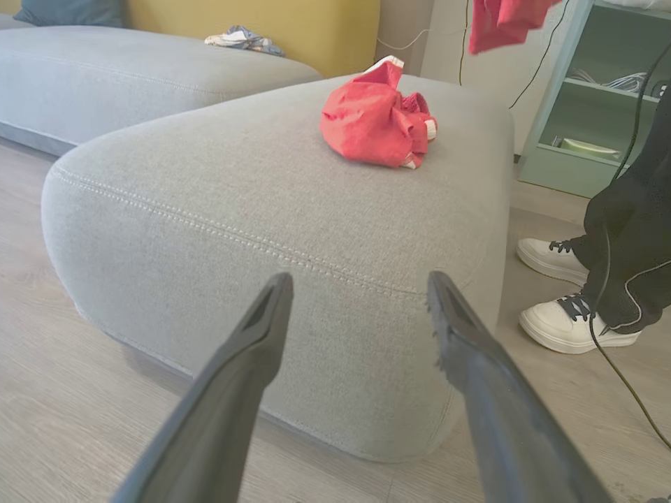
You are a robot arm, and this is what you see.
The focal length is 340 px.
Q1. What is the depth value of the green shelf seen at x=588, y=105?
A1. 1278 millimetres from the camera.

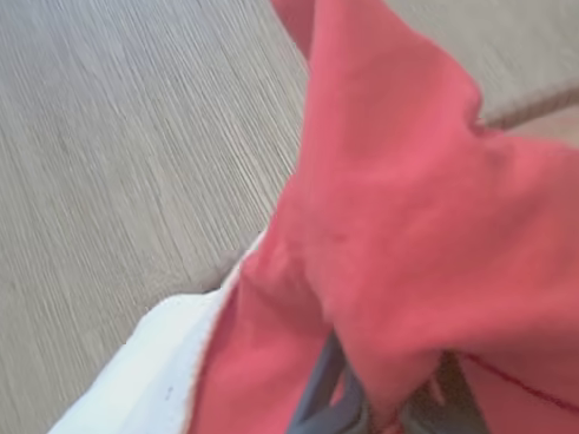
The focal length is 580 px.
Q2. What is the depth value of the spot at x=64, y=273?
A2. 451 millimetres from the camera.

